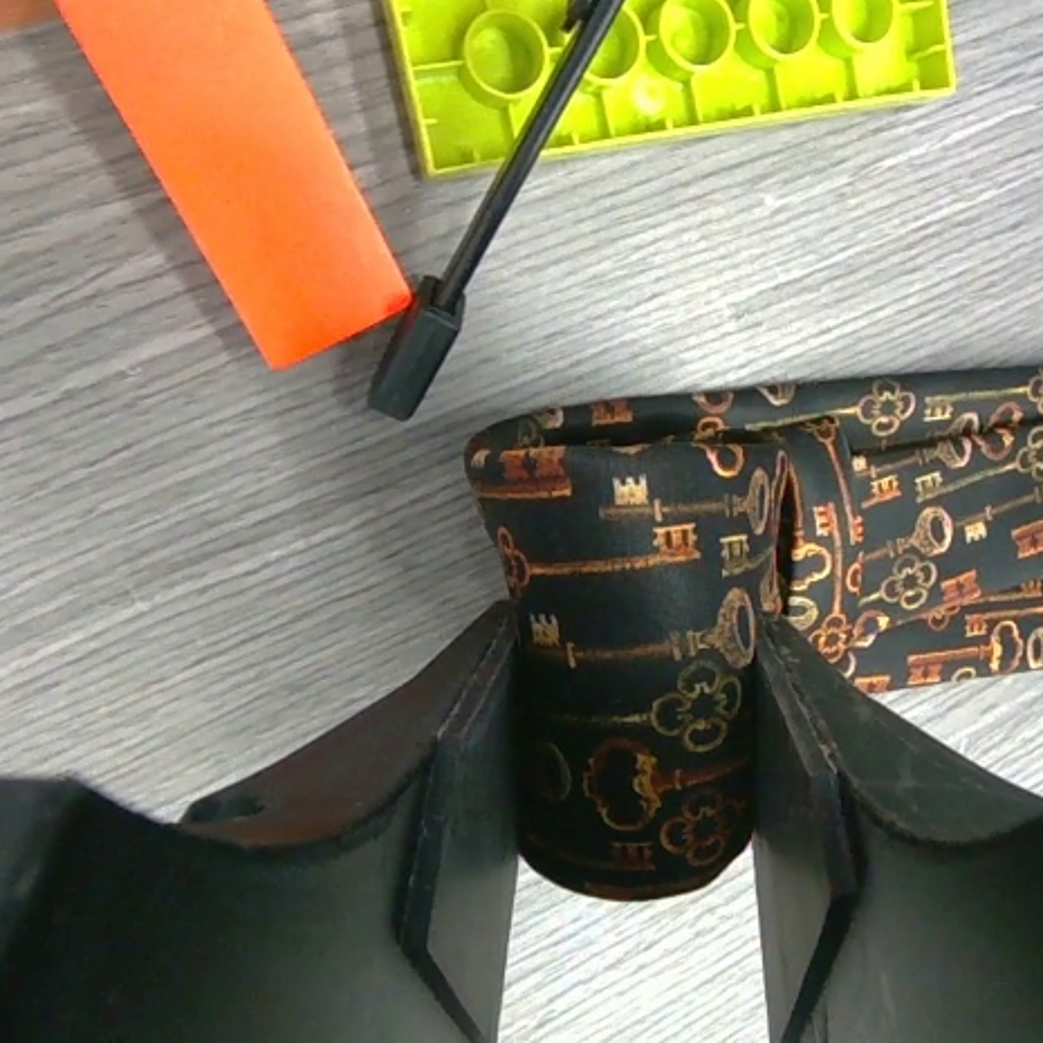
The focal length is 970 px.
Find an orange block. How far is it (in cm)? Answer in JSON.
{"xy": [176, 32], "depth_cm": 12.8}
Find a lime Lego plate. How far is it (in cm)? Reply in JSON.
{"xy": [750, 45], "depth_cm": 16.3}
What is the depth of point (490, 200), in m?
0.138
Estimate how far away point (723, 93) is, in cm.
16.7
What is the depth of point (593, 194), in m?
0.169
